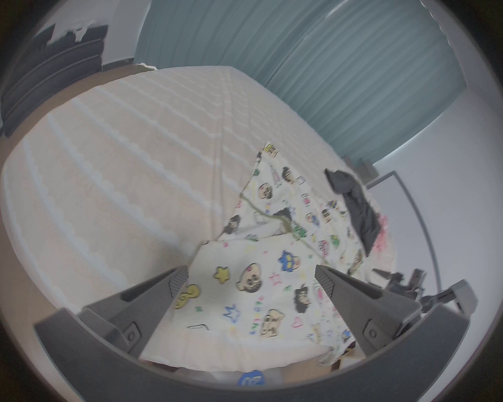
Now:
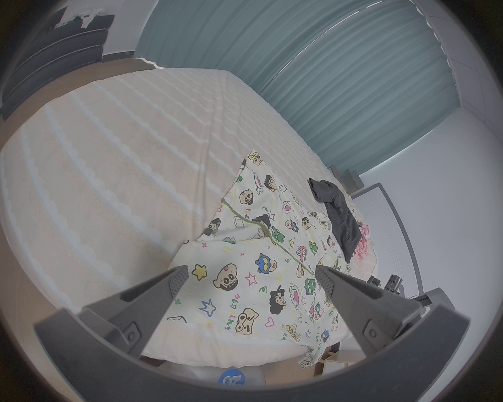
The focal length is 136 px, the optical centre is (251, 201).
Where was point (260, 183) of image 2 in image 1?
[277, 176]
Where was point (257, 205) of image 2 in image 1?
[276, 199]
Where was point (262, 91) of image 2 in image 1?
[268, 84]
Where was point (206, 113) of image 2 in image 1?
[215, 107]
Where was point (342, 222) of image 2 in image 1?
[361, 213]
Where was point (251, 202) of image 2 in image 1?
[270, 196]
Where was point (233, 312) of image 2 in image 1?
[257, 315]
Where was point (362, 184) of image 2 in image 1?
[377, 173]
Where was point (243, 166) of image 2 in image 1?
[259, 159]
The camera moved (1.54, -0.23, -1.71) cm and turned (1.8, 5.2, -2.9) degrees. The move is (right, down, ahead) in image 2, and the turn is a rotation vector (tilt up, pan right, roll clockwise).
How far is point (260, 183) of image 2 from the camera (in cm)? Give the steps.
In image 1: (277, 176)
Lens distortion: small
Without the rotation = (277, 176) rotated by (-1.8, -5.2, 2.9) degrees = (265, 182)
Disparity in x = 265 - 260 = 5 px, too small to triangulate
Depth by eye ≈ 36.6 cm
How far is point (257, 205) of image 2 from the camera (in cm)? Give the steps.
In image 1: (276, 199)
Lens distortion: small
Without the rotation = (276, 199) rotated by (-1.8, -5.2, 2.9) degrees = (263, 204)
Disparity in x = 263 - 257 = 6 px, too small to triangulate
Depth by eye ≈ 32.1 cm
